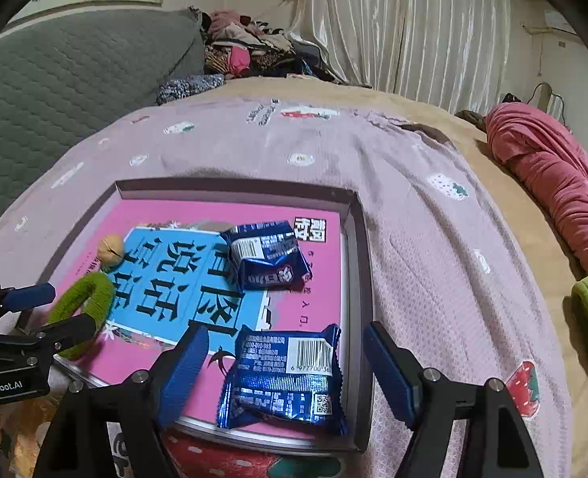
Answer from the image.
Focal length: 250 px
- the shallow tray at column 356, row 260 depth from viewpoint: 20.0 centimetres
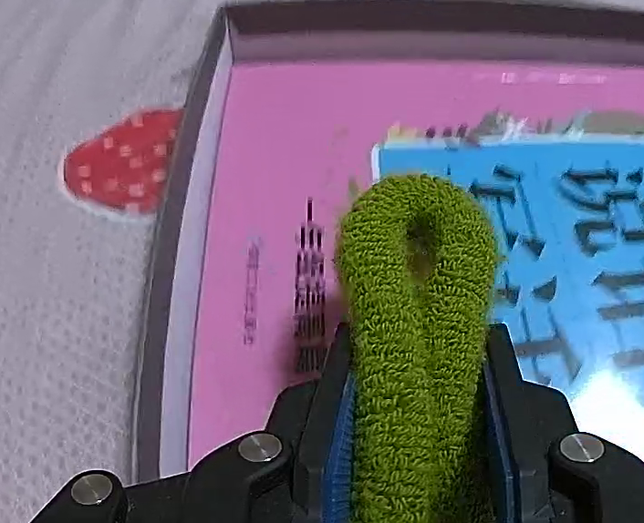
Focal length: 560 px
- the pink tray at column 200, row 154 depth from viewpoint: 18.6 centimetres
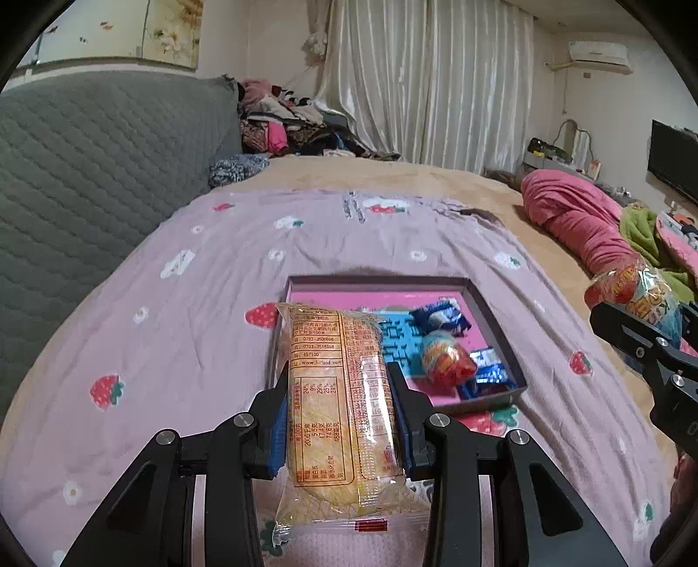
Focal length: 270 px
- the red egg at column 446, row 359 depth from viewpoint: 28.0 centimetres
